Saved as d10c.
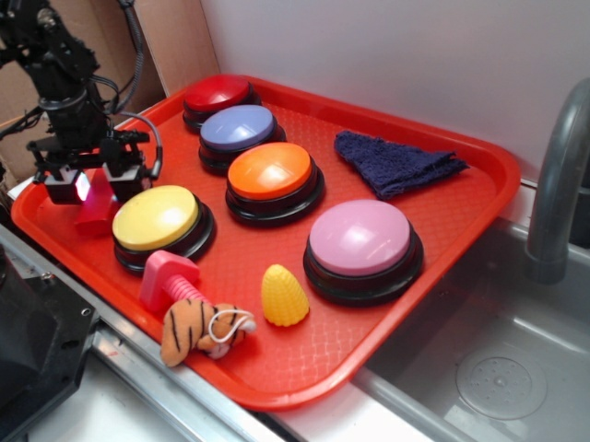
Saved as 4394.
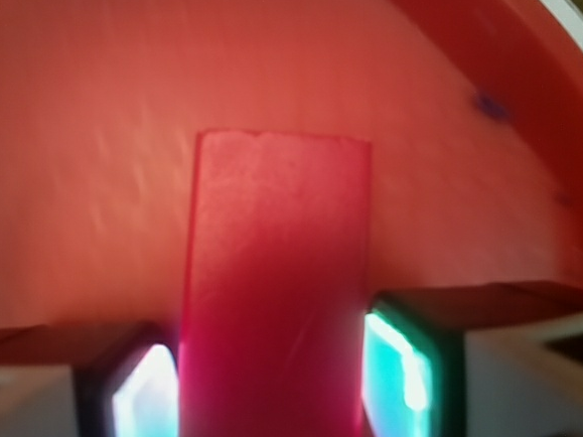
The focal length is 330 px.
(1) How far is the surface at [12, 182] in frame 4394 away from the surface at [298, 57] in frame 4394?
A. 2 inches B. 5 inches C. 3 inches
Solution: C. 3 inches
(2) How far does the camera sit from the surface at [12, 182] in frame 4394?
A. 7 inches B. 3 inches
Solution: B. 3 inches
